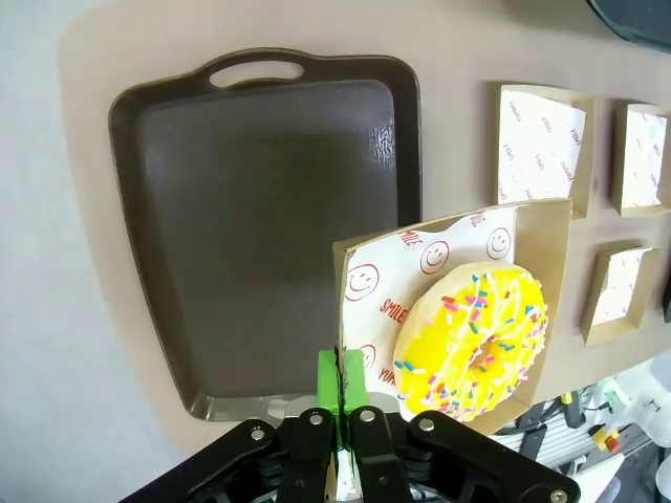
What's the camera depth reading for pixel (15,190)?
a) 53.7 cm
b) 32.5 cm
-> b
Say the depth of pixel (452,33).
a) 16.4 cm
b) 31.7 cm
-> b
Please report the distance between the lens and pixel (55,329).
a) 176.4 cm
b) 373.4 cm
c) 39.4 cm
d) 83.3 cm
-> c
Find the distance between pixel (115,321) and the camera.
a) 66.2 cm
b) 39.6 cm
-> b
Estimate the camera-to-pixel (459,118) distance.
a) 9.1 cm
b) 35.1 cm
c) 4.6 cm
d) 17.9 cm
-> b
